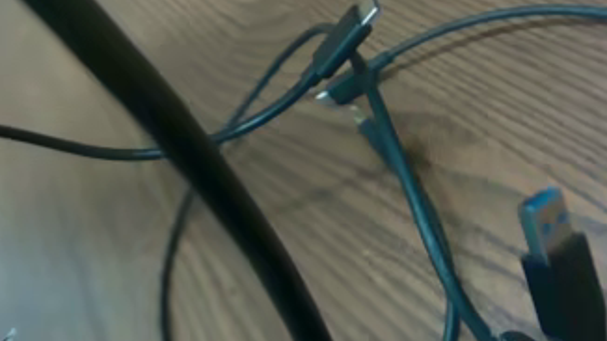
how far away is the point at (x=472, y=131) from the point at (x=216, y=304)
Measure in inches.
roughly 5.3 in
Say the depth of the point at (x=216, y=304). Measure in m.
That's 0.278 m.
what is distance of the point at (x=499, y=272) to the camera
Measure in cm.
Maybe 21.5 cm.
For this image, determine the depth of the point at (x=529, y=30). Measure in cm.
25.9 cm.
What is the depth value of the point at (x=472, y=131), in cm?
About 24.9 cm.
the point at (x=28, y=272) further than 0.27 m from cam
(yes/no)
yes
